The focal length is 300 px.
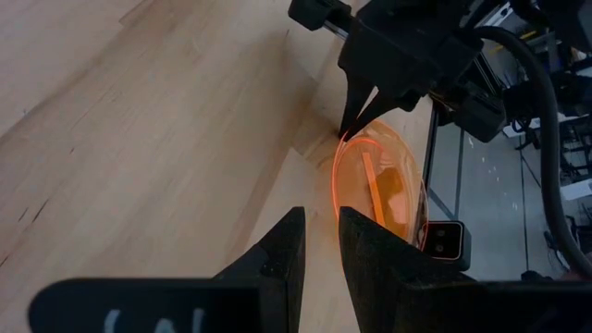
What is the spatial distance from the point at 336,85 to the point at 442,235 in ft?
0.646

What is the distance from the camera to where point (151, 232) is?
0.557 ft

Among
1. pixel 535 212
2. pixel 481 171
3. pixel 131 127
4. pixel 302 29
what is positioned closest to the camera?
pixel 131 127

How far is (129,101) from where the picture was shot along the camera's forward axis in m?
0.176

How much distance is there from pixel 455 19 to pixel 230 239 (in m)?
0.204

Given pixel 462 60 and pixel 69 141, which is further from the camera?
pixel 462 60

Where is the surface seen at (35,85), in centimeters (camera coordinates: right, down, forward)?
(-13.1, -4.2, 14.8)

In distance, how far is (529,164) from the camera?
158.13 inches

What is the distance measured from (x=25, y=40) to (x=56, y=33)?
0.014 meters

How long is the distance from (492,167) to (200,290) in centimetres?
362.9

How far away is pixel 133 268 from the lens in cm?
16.0

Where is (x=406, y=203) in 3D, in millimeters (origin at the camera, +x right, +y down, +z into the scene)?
(127, 40, 350)

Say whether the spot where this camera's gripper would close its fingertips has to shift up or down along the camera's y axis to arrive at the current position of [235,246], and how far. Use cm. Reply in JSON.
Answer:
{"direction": "down", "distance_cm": 3.3}

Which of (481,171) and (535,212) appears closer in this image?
(481,171)

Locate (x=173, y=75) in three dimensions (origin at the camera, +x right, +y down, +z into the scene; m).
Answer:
(-0.082, -0.062, 0.197)

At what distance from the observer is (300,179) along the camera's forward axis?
0.251 metres

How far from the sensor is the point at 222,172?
206 mm

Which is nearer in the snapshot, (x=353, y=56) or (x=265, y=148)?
(x=353, y=56)

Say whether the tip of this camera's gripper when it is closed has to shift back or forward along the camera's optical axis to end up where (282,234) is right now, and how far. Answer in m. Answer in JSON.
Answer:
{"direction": "back", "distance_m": 0.030}

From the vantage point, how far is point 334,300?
250 mm

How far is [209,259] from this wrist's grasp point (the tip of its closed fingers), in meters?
0.110

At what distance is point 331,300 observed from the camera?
24.9 centimetres

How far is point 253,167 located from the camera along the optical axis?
224 millimetres

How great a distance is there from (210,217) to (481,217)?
2959 millimetres

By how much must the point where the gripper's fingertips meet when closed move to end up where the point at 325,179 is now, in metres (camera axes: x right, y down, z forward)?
(0.014, -0.010, 0.162)

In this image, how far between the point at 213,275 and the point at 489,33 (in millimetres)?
248

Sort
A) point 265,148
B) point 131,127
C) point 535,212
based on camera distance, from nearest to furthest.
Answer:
point 131,127
point 265,148
point 535,212
